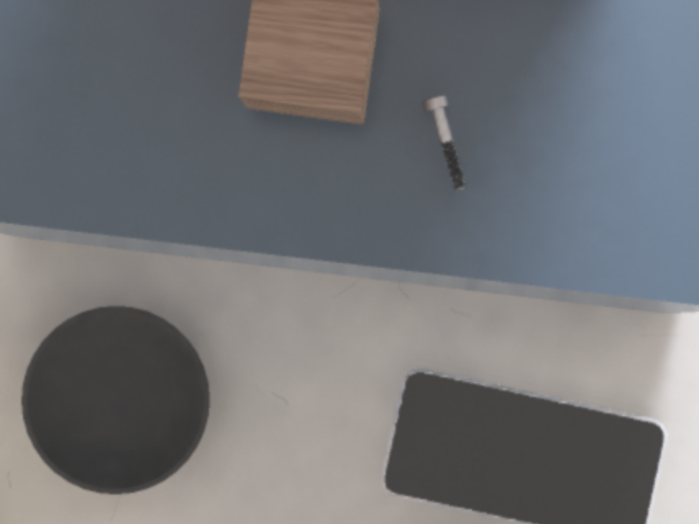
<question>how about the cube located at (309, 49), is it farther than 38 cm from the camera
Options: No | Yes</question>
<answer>Yes</answer>
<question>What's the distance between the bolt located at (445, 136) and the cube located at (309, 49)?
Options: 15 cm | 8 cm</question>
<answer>8 cm</answer>
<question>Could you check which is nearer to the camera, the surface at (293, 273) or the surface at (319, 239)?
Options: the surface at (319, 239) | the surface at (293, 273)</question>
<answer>the surface at (319, 239)</answer>
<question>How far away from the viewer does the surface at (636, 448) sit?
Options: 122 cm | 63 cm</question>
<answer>122 cm</answer>
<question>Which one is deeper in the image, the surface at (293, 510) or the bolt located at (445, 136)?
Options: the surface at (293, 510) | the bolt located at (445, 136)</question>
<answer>the surface at (293, 510)</answer>
